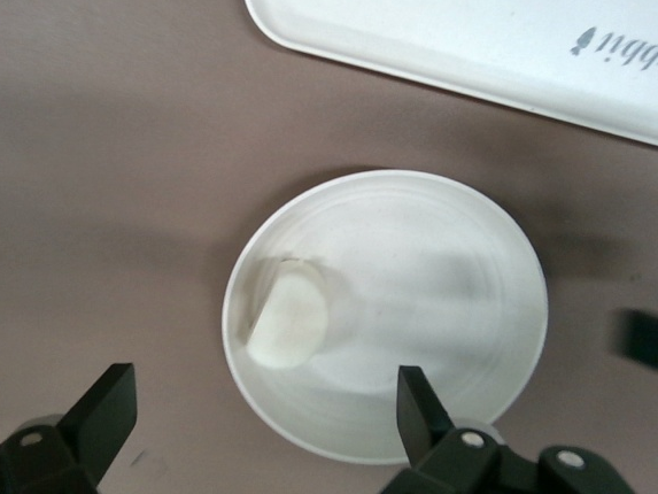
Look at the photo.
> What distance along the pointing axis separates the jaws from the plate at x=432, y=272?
about 11.7 cm
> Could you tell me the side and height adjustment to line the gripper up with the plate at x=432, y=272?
9.7 cm to the right and 2.1 cm up
